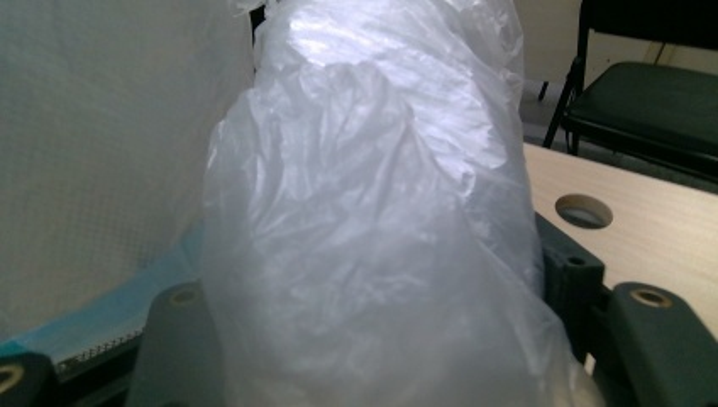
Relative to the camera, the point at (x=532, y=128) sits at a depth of 64.9 inches.
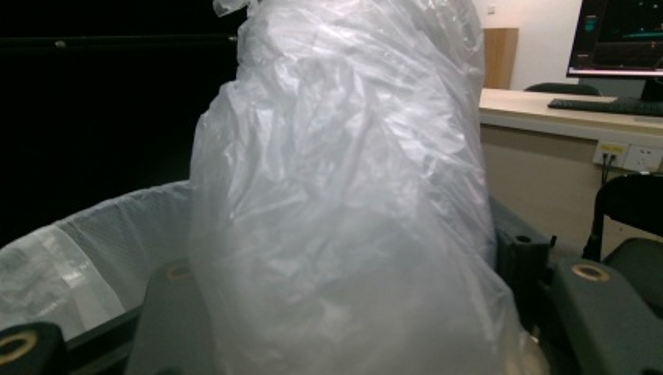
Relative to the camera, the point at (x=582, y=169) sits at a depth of 52.1 inches.
